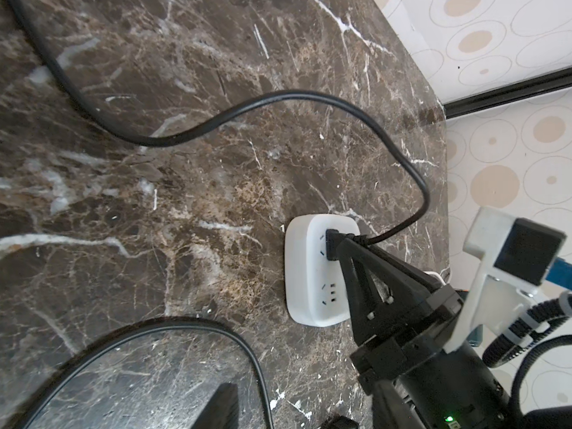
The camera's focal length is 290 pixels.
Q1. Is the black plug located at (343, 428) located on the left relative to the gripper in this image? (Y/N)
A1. N.

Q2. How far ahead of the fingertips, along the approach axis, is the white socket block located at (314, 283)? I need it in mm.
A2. 145 mm.

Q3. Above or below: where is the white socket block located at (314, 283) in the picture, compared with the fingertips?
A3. Above.

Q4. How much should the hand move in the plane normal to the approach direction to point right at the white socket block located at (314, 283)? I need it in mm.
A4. Right: 9 mm, then down: 62 mm.

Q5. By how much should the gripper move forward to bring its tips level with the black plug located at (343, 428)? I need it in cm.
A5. 12.5 cm.

